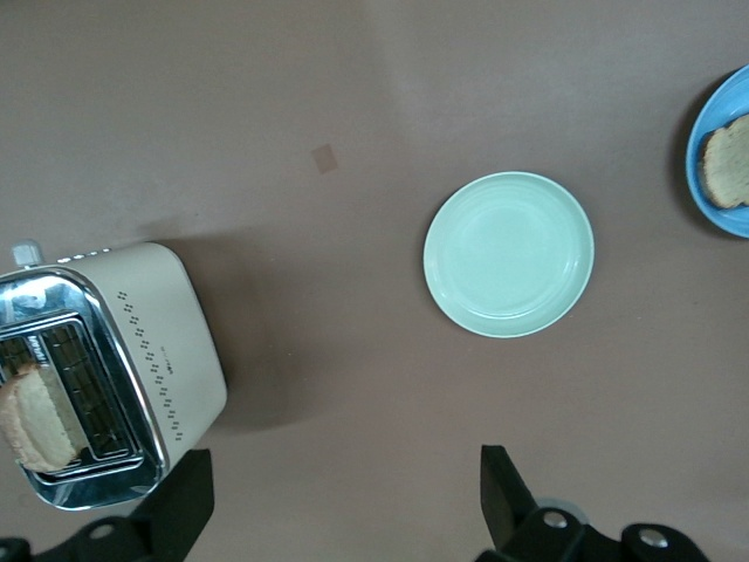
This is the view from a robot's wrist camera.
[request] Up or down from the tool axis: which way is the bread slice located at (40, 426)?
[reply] Down.
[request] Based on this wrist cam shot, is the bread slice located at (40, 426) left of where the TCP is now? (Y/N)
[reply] Y.
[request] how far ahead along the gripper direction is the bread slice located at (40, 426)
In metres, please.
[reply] 0.240 m.
